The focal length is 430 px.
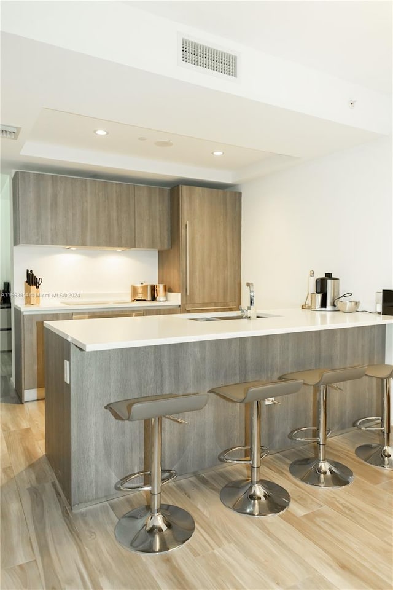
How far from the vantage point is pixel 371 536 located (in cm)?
211

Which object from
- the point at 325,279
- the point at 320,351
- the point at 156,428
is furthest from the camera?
the point at 325,279

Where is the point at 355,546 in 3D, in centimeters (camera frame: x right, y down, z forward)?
(76, 119, 203)

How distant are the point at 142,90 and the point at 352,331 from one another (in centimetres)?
238

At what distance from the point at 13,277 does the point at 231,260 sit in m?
2.64

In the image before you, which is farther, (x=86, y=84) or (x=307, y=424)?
(x=307, y=424)

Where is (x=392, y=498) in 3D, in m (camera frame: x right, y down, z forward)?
(1.13, 1.17, 2.46)

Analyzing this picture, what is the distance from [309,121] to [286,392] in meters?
2.08

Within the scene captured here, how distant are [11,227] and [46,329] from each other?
245 centimetres

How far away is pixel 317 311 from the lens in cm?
388

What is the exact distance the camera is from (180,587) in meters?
1.76

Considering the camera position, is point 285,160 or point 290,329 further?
point 285,160

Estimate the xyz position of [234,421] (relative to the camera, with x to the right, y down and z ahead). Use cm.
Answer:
(26, 86, 290)

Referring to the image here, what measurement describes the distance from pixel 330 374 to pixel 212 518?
1.04 m

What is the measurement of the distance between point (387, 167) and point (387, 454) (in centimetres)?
234

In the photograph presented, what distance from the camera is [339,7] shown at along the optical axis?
7.81 ft

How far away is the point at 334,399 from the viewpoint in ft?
11.2

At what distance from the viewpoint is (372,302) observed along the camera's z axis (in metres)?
3.83

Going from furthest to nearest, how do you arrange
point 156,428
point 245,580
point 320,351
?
point 320,351, point 156,428, point 245,580

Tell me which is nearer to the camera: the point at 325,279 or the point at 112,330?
the point at 112,330

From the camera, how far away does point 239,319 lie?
11.3ft

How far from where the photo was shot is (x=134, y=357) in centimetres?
251

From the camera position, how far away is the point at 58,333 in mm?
2506
